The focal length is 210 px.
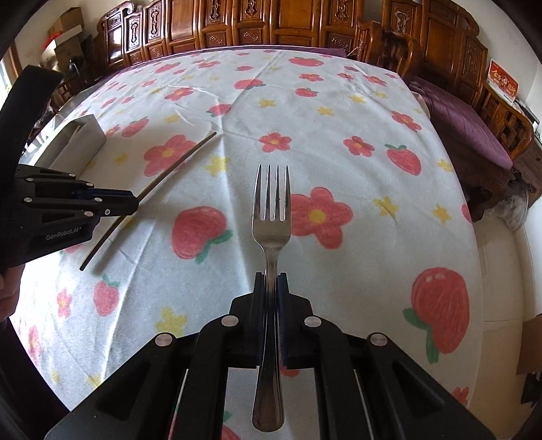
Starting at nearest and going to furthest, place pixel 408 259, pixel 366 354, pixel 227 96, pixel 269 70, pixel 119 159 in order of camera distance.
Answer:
pixel 366 354
pixel 408 259
pixel 119 159
pixel 227 96
pixel 269 70

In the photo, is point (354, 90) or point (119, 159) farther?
point (354, 90)

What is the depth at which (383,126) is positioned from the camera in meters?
0.244

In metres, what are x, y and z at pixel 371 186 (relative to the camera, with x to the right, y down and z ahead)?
(0.096, -0.033, 0.187)

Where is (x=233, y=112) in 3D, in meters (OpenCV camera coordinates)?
(-0.050, -0.145, 0.257)

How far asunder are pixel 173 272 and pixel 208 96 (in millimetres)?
281

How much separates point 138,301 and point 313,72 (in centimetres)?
45.9

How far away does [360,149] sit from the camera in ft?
0.706

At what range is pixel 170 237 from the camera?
6.43 inches

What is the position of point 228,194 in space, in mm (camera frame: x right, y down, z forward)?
(-38, -23, 185)

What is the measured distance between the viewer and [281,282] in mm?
110

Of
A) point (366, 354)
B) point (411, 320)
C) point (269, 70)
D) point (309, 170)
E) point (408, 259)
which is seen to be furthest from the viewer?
point (269, 70)

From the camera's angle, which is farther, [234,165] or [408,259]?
[234,165]

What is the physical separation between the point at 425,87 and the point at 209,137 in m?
0.955

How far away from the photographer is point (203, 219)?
0.563ft

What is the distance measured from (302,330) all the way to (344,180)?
0.153 meters

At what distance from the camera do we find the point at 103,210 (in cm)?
12.9

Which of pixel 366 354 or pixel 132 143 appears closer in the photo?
pixel 366 354

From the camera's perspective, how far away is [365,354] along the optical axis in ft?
0.199

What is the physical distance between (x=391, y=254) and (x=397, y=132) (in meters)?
0.190

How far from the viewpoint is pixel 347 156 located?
0.684ft

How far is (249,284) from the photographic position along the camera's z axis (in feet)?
0.471
